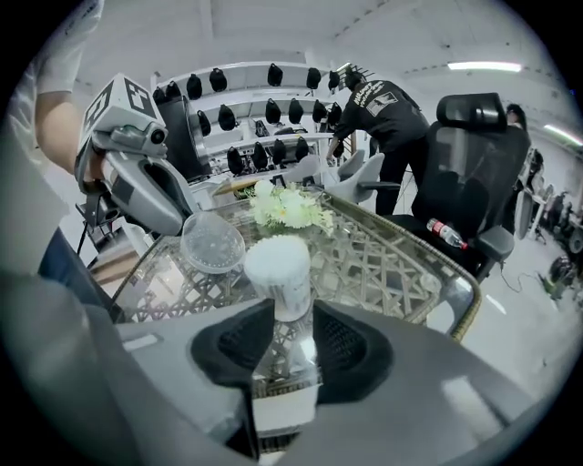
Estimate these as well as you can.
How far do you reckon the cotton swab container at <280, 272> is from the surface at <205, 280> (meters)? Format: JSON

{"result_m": 0.189}

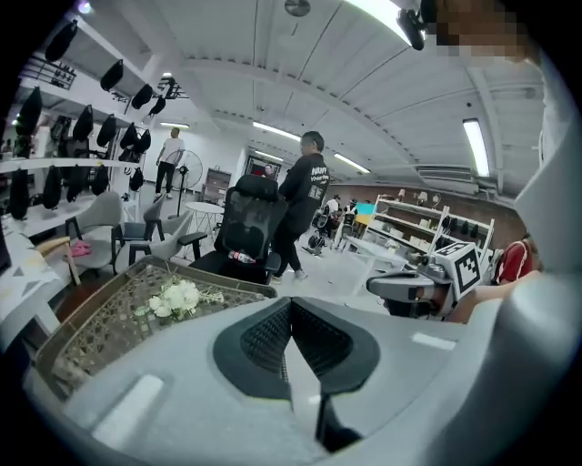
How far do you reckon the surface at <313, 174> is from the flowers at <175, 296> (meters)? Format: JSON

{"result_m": 1.187}

